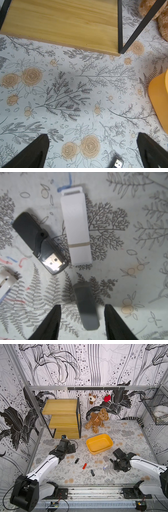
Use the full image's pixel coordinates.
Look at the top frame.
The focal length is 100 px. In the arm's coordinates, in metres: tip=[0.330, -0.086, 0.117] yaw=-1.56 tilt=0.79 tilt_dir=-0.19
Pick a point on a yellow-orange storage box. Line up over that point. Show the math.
Yellow-orange storage box: at (159, 98)
Spot straight below the gripper: (80, 125)
Error right in the picture ~ 0.161 m
Error up in the picture ~ 0.049 m
Picture right, in the arm's axes = (cos(yaw), sin(yaw)) = (cos(-1.56), sin(-1.56)) = (0.011, -1.000)
Picture up, in the arm's axes = (-sin(yaw), cos(yaw)) = (1.000, 0.011)
Move = error right * picture right + error up * picture up = 0.161 * (0.011, -1.000) + 0.049 * (1.000, 0.011) = (0.051, -0.160) m
Target = tip + move = (0.330, -0.086) + (0.051, -0.160) = (0.381, -0.246) m
Length of the move = sqrt(0.051**2 + (-0.160)**2) = 0.168 m
Lined up already (within 0.02 m)? 0.168 >= 0.02, so no
